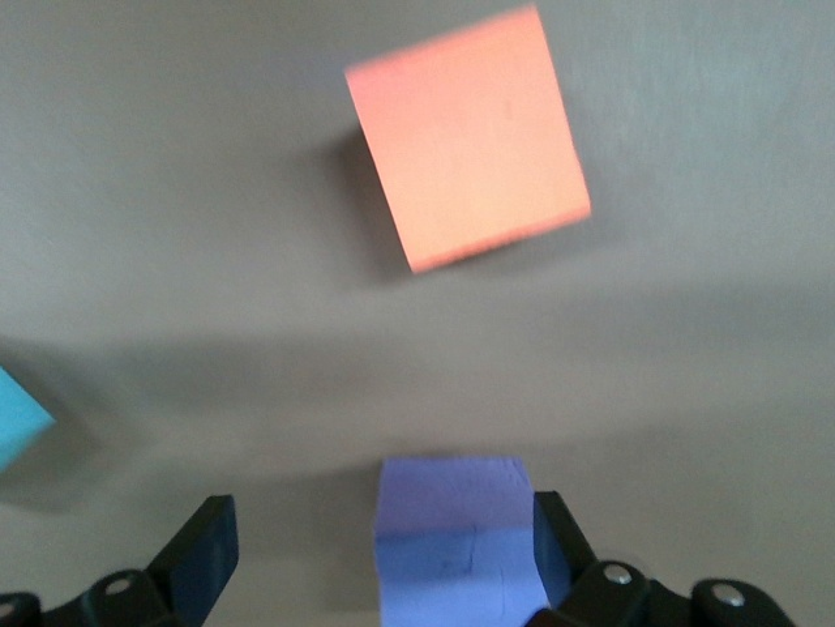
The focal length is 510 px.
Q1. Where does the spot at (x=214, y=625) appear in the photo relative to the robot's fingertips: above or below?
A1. In the photo, the spot at (x=214, y=625) is below the robot's fingertips.

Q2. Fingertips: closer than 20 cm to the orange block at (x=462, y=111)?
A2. yes

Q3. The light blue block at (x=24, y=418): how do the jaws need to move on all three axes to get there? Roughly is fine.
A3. Approximately 16 cm left, 1 cm up and 6 cm forward.

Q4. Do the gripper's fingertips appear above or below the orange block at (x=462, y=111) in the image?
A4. The gripper's fingertips appear below the orange block at (x=462, y=111) in the image.

